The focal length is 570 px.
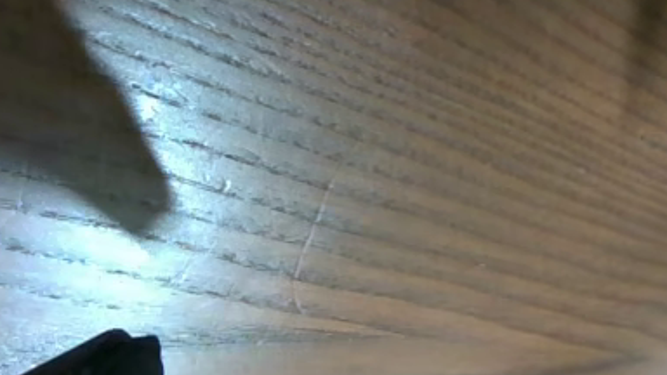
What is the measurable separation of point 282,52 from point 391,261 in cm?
5.9

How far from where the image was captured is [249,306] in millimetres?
132

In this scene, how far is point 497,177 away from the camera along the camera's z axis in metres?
0.12

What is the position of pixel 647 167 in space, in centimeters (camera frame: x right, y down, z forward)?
(8.0, -0.5, 13.3)

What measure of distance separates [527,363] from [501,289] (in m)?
0.04

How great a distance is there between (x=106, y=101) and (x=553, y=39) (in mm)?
81

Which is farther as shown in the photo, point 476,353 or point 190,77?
point 476,353

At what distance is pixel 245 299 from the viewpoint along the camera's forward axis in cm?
13.0

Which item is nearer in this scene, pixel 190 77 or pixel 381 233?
pixel 190 77

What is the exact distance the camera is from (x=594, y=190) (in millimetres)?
134

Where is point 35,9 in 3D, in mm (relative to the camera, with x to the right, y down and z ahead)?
(-41, -25, 85)

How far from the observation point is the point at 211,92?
0.10 meters

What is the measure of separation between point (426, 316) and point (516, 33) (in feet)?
0.26

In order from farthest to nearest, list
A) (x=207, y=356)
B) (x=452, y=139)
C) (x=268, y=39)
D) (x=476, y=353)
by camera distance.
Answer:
1. (x=476, y=353)
2. (x=207, y=356)
3. (x=452, y=139)
4. (x=268, y=39)

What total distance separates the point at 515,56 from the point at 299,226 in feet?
0.18

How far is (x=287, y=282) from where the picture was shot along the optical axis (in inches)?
5.11

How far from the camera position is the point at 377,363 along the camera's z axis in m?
0.16

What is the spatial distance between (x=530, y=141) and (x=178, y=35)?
0.07 metres

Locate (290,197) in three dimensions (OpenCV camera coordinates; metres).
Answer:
(-0.008, 0.002, 0.115)

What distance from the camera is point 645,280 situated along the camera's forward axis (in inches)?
6.49

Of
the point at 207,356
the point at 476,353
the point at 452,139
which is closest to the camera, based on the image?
the point at 452,139

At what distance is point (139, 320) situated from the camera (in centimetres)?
12.7

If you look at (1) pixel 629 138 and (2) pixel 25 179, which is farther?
(1) pixel 629 138
